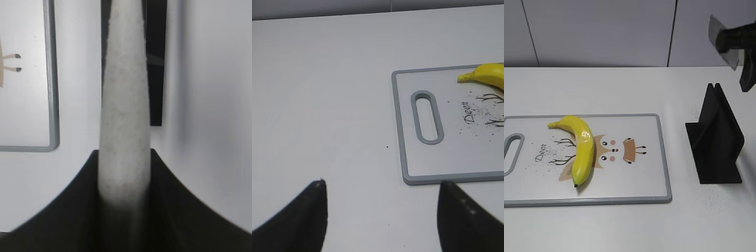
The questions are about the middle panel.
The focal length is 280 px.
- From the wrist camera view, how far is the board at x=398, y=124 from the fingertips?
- 12.4 inches.
